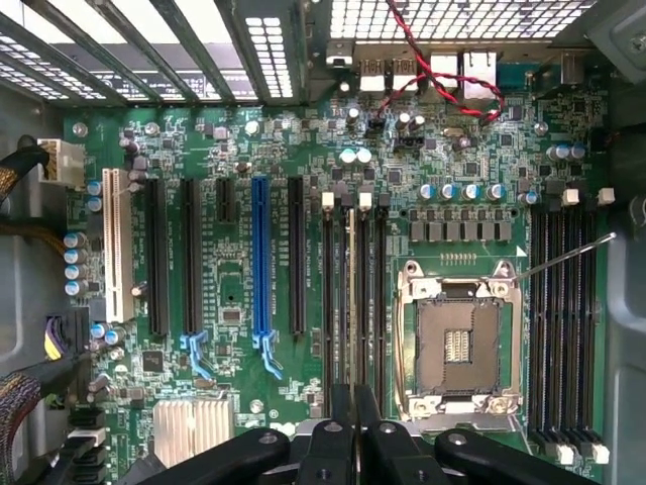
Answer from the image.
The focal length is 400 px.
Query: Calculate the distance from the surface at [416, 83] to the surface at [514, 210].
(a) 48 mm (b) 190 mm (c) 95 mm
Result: c
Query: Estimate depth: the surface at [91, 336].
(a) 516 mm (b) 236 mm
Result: b
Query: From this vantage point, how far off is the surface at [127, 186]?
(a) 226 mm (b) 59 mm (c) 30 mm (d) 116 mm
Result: a
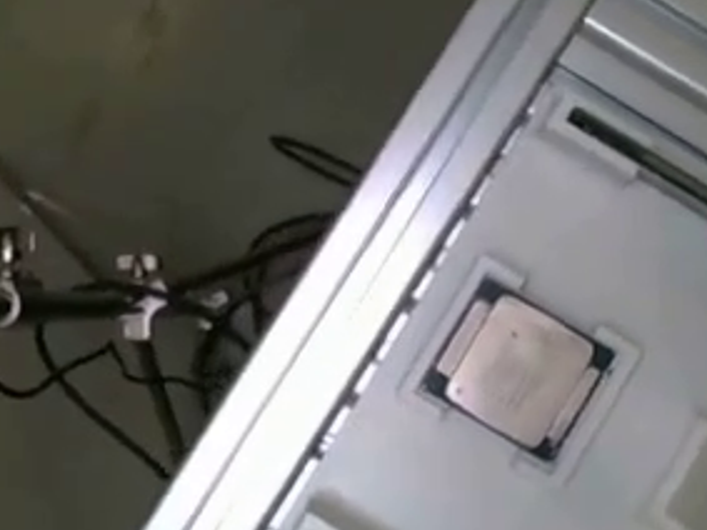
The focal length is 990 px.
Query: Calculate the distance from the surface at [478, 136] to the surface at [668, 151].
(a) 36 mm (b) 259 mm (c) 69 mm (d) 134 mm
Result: c
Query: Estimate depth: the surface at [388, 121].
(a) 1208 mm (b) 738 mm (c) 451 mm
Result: a
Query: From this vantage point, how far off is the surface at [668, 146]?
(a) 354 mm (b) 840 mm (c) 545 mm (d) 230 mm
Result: a
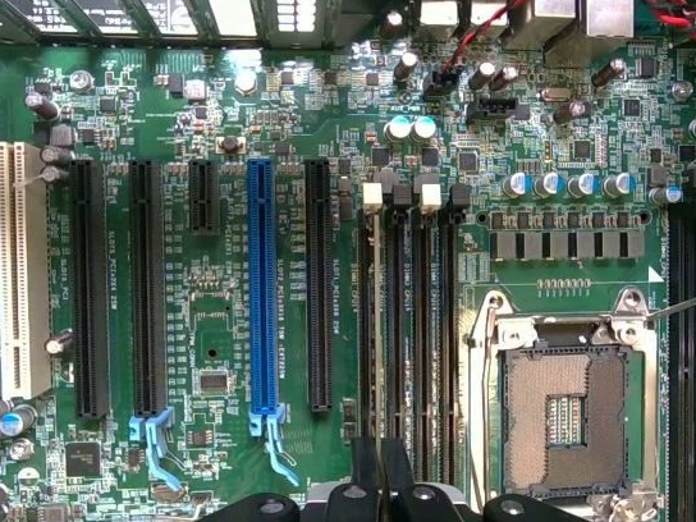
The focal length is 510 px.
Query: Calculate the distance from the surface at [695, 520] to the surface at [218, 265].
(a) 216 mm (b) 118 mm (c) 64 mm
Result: a
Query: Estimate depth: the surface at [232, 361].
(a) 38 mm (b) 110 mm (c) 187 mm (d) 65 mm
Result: c
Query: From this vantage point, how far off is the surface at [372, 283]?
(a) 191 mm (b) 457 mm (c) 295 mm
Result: a
